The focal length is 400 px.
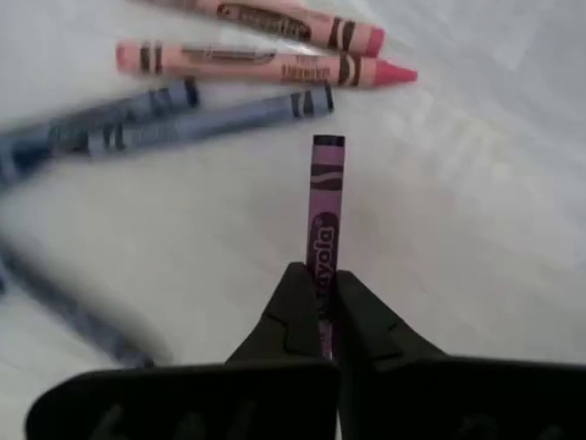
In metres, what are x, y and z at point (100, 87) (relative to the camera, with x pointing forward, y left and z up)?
(0.127, 0.063, 0.043)

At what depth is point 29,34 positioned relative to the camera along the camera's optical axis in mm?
123

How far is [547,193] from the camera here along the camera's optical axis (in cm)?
13.0

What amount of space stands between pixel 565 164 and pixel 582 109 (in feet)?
0.06

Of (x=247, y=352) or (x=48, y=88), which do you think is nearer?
(x=247, y=352)

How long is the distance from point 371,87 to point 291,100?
1.03 inches

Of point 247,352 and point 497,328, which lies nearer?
point 247,352

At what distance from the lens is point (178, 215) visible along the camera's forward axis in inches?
5.25

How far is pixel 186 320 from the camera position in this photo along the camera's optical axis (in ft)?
0.46

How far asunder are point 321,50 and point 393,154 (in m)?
0.04

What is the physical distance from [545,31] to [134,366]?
176 mm

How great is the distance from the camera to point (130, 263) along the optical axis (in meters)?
0.14

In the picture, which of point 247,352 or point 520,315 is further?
point 520,315

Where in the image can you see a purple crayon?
(325,209)

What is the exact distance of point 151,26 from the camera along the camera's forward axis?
4.87 inches

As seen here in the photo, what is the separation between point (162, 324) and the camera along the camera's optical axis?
14.1 cm

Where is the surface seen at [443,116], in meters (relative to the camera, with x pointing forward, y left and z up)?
(0.127, -0.048, 0.033)

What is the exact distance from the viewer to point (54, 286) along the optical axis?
0.14m
